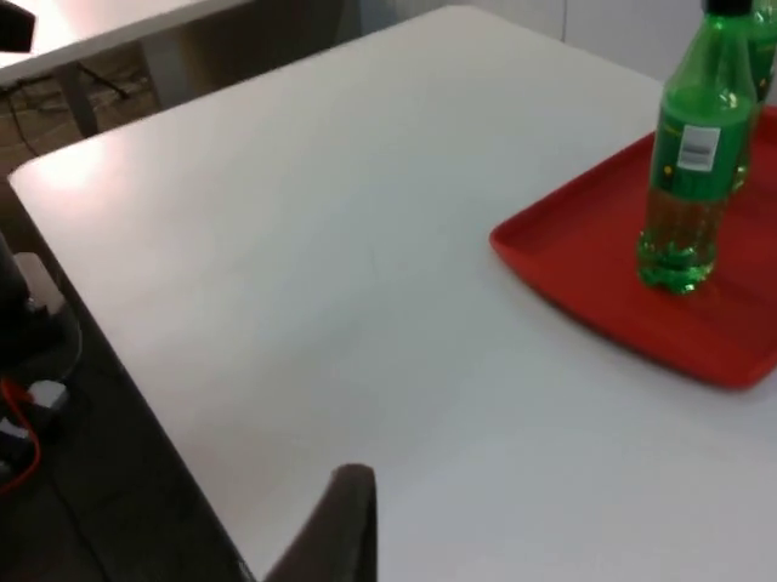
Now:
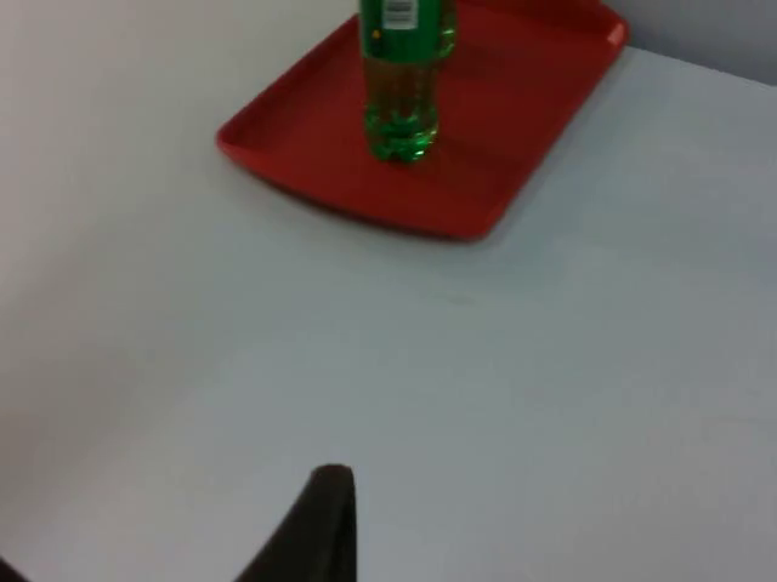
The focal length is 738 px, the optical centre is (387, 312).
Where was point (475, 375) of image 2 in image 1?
[710, 532]
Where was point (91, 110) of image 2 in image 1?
[387, 195]
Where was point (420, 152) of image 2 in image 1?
[691, 286]
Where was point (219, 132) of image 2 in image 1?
[493, 231]
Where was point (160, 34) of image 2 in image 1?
[459, 134]
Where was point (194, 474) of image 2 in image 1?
[413, 550]
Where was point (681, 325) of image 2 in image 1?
out of view
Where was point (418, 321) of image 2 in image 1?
[657, 459]
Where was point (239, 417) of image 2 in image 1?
[462, 507]
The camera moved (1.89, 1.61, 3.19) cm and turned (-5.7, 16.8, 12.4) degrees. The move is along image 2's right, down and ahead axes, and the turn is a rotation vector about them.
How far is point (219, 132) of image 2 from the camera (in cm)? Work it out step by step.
Match in image 1: (493, 231)
Lens distortion: small
Without the rotation = (493, 231) rotated by (5.7, -16.8, -12.4) degrees = (248, 157)
Parallax in x = 248 - 219 = 29 px
Pixels from centre = 248 - 387 = -139 px
Depth = (focal length * move right - pixels from centre * move ahead) / parallax = (738 * 1.89 - (-139) * 3.19) / 29 = (1394.82 - (-443.41)) / 29 = 1838.23 / 29 = 63.4 cm
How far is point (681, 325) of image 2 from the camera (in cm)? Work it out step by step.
Match in image 1: out of view, so can't triangulate
Depth: about 48.8 cm
